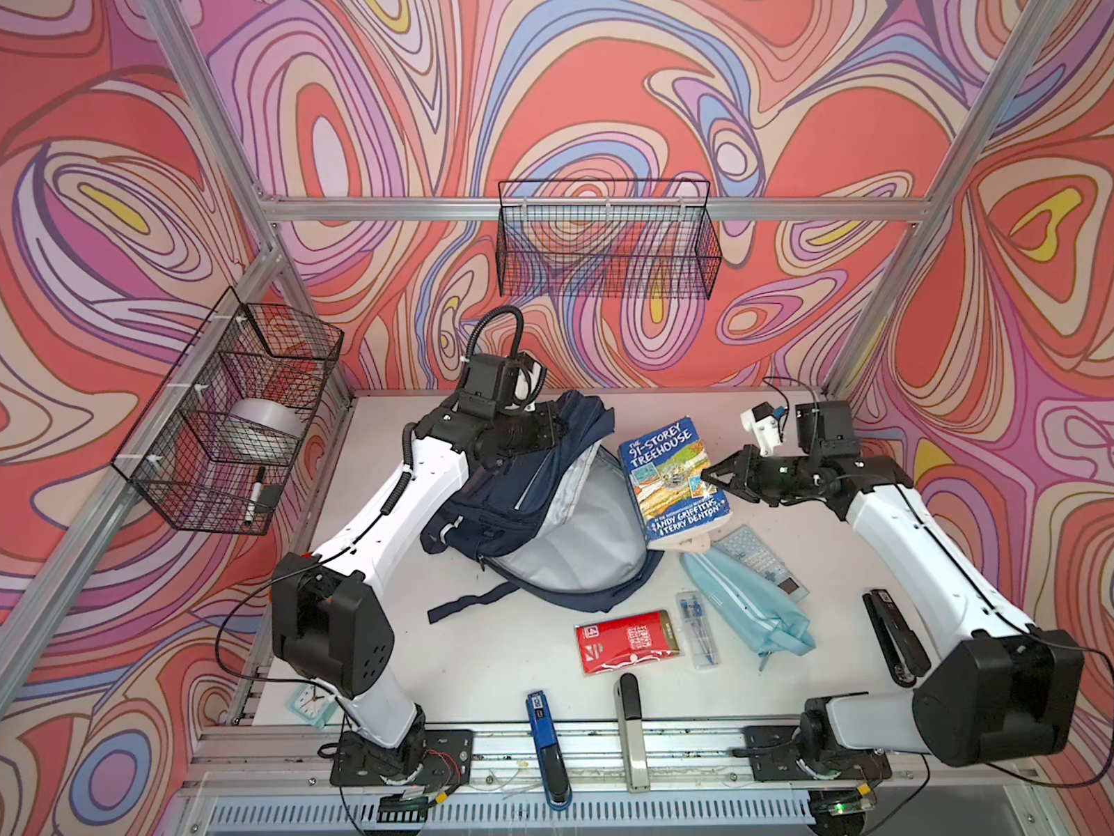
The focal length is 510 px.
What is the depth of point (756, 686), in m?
0.83
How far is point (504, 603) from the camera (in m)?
0.90
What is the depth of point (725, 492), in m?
0.77
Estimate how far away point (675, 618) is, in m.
0.88
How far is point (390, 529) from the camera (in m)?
0.49
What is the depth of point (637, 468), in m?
0.86
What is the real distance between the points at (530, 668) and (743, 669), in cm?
35.0
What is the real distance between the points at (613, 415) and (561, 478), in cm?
17.9
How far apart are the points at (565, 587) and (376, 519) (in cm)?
47.5
